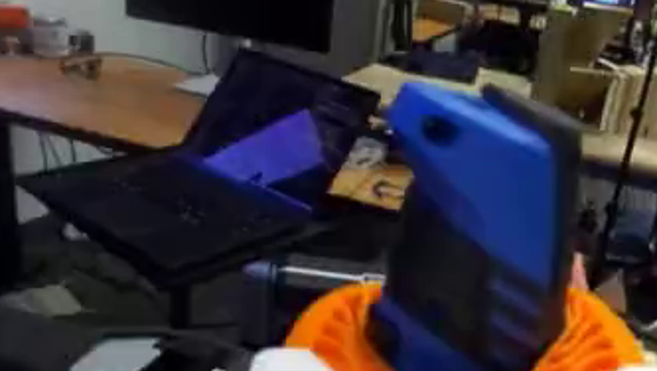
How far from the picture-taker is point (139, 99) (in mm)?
1744

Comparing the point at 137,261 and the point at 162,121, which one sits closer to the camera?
the point at 137,261

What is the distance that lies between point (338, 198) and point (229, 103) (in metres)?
0.308

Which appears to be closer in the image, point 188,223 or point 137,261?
point 137,261

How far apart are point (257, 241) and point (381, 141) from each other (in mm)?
758

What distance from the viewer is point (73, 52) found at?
6.577ft

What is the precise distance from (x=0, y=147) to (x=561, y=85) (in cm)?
147.0

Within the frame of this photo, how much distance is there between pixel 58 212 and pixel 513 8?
314.9cm

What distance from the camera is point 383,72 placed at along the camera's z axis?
2.292 meters

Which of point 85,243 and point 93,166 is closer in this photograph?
point 93,166

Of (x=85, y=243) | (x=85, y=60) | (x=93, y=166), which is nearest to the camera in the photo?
(x=93, y=166)

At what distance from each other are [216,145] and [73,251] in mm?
1355

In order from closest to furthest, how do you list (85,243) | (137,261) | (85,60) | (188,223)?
(137,261), (188,223), (85,60), (85,243)

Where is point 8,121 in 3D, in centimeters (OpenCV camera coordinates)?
(-62.9, -12.4, 159.3)

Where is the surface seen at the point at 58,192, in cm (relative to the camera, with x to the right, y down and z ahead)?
(-33.2, 1.1, 97.8)

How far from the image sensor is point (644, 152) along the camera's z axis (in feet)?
5.100

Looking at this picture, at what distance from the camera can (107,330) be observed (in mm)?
391

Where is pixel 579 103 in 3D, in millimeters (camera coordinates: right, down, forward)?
(618, -206, 1730)

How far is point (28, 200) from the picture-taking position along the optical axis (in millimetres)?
2321

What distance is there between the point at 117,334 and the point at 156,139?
3.780 ft

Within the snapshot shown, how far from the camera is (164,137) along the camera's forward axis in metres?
1.521

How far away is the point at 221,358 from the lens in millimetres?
369

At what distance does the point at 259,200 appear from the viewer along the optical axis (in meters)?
1.014
